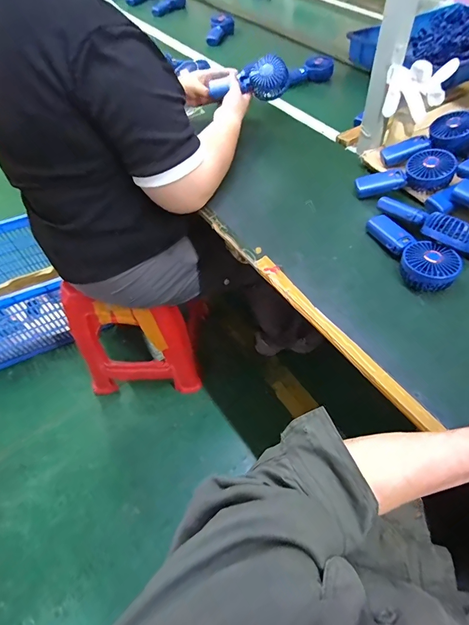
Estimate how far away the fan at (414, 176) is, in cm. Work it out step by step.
Endpoints: (356, 178), (457, 166)
Physical size: about 20.1 cm
Size in the image = sqrt((457 - 356)^2 + (178 - 166)^2) = 102 px
Focal length: about 360 px
Depth = focal length * physical size / size in the image = 360 * 20.1 / 102 = 70.9 cm
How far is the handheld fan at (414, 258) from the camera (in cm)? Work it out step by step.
Endpoints: (365, 225), (460, 274)
Physical size: about 18.1 cm
Size in the image = sqrt((460 - 365)^2 + (274 - 225)^2) = 107 px
Depth = focal length * physical size / size in the image = 360 * 18.1 / 107 = 60.9 cm
